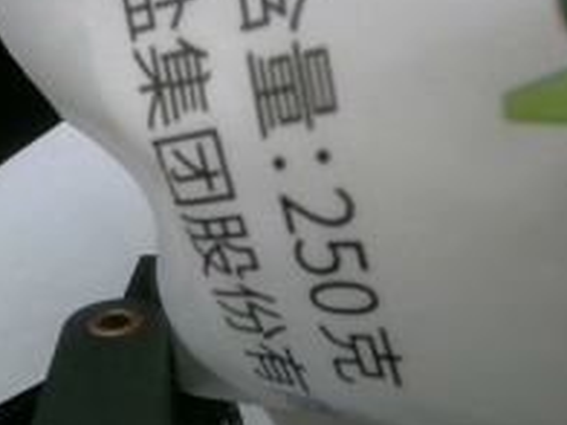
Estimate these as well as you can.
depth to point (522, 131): 4.8 cm
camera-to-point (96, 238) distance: 29.8 cm
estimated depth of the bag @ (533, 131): 4.8 cm
